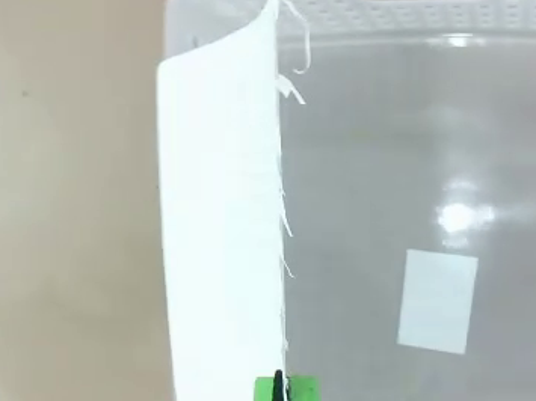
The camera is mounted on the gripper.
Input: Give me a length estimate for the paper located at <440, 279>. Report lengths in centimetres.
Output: About 4.9 centimetres.
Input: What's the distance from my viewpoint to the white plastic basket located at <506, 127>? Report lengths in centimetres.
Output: About 24.4 centimetres.
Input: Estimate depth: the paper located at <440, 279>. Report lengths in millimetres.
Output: About 268 millimetres.
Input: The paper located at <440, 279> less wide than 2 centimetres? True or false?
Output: False.
